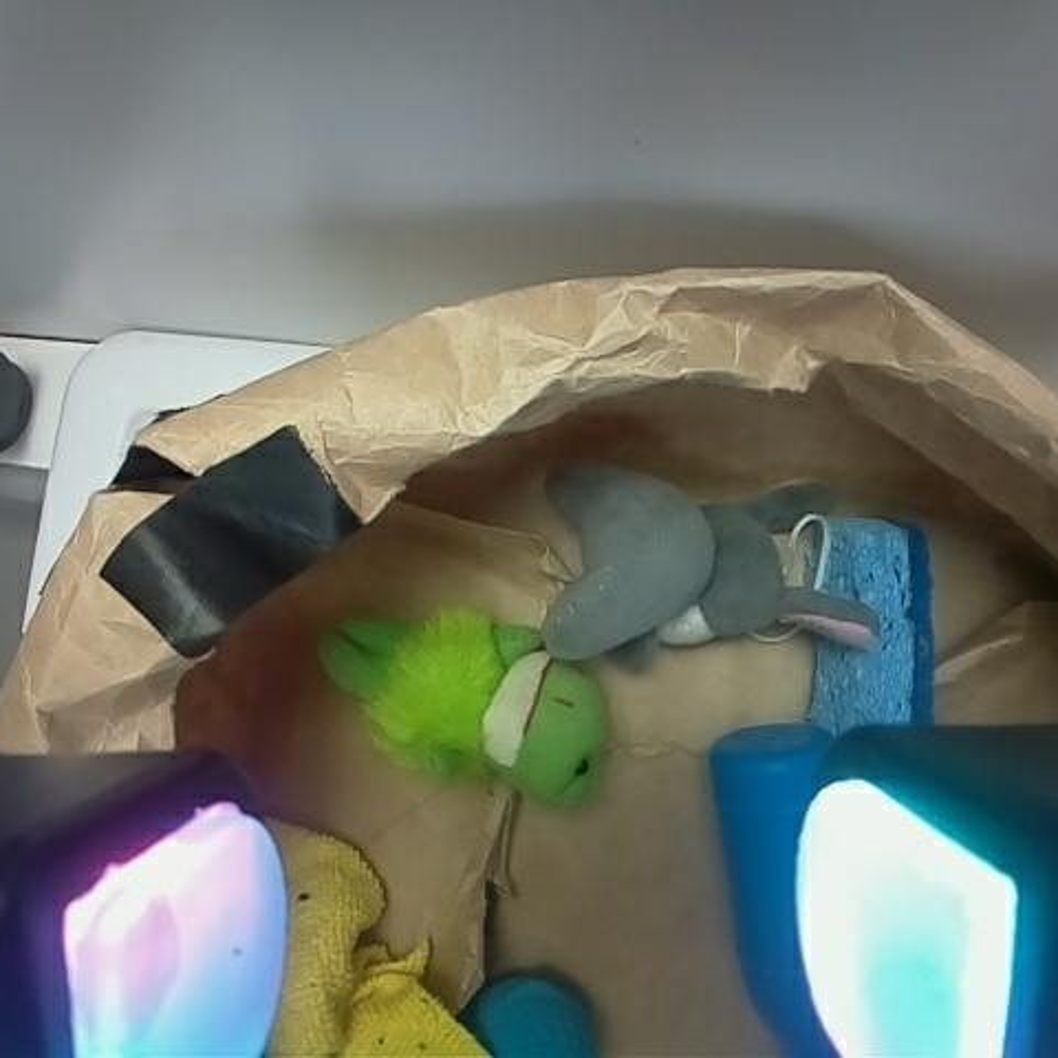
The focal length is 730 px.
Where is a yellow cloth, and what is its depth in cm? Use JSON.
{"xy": [320, 953], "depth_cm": 18.1}
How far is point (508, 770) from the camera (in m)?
0.175
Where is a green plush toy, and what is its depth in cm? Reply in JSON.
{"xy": [492, 702], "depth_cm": 17.7}
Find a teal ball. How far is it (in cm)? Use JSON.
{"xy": [530, 1021], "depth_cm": 17.8}
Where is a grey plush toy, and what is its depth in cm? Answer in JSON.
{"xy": [662, 569], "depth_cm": 16.7}
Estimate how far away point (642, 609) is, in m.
0.165
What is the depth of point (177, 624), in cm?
11.3
